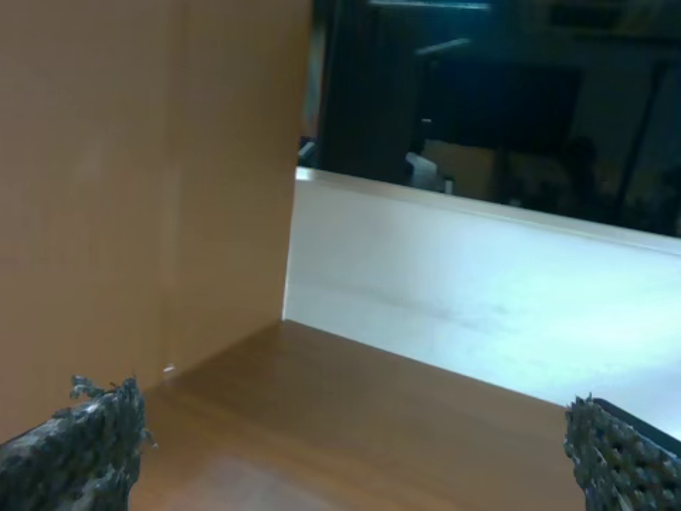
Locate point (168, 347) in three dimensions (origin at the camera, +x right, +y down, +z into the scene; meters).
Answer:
(-0.303, 0.161, 0.828)

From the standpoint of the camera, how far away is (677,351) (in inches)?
33.41

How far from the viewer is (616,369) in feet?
2.95

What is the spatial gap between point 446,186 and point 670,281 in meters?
0.49

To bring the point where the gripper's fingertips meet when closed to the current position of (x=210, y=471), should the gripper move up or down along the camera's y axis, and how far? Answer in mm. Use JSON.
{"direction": "down", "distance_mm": 259}

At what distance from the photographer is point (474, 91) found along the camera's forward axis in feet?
3.31

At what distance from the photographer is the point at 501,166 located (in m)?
1.01

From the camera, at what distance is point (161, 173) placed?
0.73 metres

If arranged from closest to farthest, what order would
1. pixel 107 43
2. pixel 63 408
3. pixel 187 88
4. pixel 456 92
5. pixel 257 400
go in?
pixel 107 43, pixel 63 408, pixel 187 88, pixel 257 400, pixel 456 92

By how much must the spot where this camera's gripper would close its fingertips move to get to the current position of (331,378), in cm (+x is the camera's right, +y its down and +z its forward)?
(-2.2, 21.2, 83.2)

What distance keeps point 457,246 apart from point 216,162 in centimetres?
52.5

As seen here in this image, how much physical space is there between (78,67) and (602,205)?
0.95 metres

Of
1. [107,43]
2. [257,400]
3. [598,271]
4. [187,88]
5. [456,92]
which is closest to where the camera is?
[107,43]

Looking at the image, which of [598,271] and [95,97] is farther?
[598,271]

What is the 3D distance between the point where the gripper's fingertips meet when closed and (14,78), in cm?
59.3

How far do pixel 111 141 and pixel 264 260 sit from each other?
0.48m

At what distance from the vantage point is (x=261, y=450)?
68.6 centimetres

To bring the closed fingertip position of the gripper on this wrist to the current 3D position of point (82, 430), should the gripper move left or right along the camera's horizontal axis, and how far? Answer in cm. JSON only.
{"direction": "left", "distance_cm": 4.9}

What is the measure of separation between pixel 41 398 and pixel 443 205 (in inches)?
30.80

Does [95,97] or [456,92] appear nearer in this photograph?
[95,97]

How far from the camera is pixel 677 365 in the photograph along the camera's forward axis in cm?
85.2

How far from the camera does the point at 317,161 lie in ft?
3.86

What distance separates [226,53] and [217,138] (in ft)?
0.48

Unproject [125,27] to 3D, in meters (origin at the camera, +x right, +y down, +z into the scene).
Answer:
(-0.283, -0.301, 0.620)

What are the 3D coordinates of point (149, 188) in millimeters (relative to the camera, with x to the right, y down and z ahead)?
(-289, -102, 715)

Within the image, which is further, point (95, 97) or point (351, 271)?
point (351, 271)

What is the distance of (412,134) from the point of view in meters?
1.07
